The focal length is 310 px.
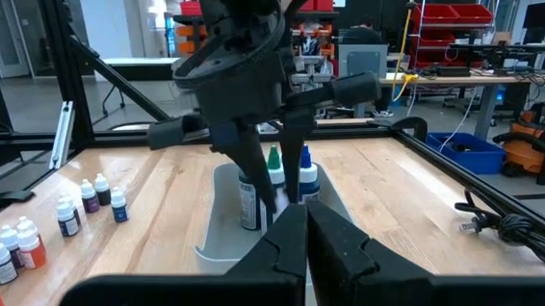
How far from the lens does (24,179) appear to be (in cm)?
241.9

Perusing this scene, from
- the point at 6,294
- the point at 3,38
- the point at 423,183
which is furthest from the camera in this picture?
the point at 3,38

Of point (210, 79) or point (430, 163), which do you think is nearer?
point (210, 79)

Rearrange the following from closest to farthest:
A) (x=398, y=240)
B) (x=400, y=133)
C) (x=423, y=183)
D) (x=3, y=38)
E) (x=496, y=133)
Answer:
(x=398, y=240) → (x=423, y=183) → (x=400, y=133) → (x=496, y=133) → (x=3, y=38)

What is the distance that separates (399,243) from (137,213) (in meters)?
0.36

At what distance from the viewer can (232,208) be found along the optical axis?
1.361 ft

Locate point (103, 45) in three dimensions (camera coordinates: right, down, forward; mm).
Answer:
(-2350, -1491, 4353)

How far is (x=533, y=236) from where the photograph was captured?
1.087 ft

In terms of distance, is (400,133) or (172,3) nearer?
(400,133)

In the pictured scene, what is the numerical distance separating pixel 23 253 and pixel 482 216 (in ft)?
1.76

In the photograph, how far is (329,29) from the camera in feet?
7.05

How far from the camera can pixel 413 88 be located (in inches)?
90.53

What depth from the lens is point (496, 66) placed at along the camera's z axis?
10.307 feet

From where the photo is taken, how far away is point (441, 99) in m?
4.59

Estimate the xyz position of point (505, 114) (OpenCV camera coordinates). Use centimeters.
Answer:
(261.3, -42.7, 346.8)

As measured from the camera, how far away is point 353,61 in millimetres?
2213

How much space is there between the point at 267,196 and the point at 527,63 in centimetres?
410.5

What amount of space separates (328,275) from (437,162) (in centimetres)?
60.2

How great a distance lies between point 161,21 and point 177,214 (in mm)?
4644

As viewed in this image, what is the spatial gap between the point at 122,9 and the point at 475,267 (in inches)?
196.69

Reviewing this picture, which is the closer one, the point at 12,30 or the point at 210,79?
the point at 210,79

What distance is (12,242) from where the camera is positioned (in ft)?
1.07

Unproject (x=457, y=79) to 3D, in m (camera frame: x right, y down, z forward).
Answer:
(1.382, -0.548, 2.312)
